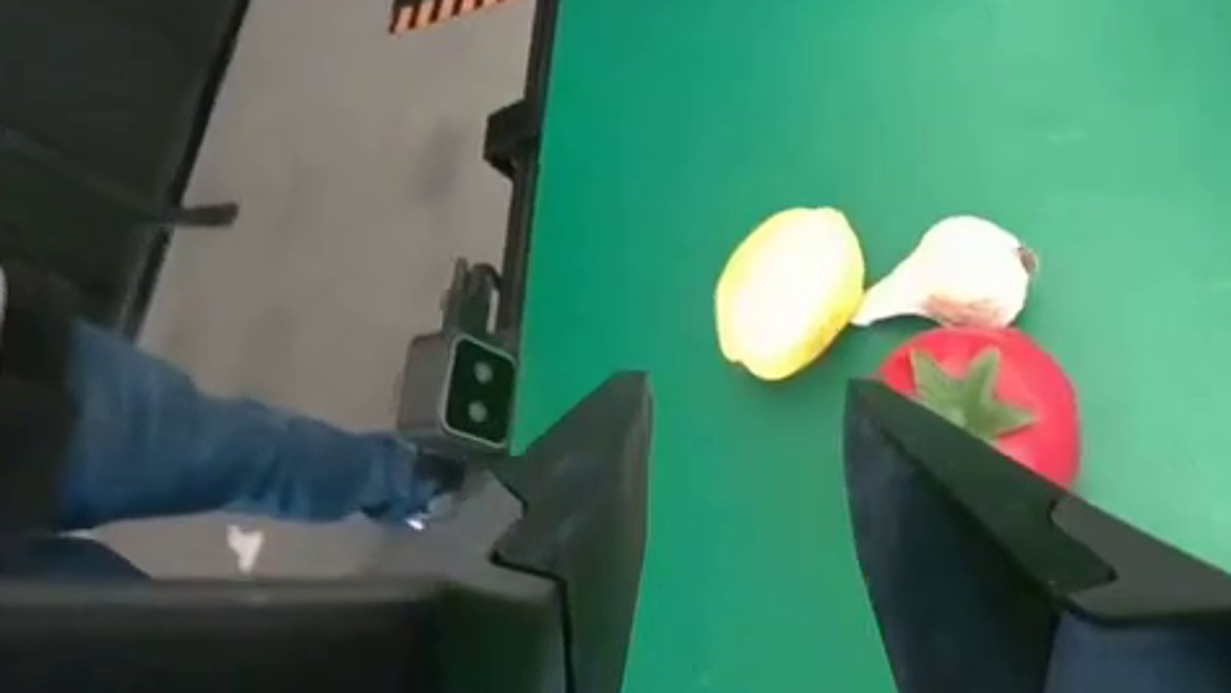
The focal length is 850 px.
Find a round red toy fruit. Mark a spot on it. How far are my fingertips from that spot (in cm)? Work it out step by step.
Where the fingertips would meet: pixel (757, 409), depth ≈ 10.9 cm
Round red toy fruit: pixel (1021, 418), depth ≈ 24.2 cm
Ahead = object depth - fingertip depth = 24.2 - 10.9 = 13.3 cm
Right of the fingertips ≈ 8.9 cm
Down from the fingertips ≈ 2.5 cm
Distance = √(ahead² + right² + down²) = √(13.3² + 8.9² + 2.5²) = 16.2 cm
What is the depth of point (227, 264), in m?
1.87
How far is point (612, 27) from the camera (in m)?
0.46
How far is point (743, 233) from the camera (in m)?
0.37
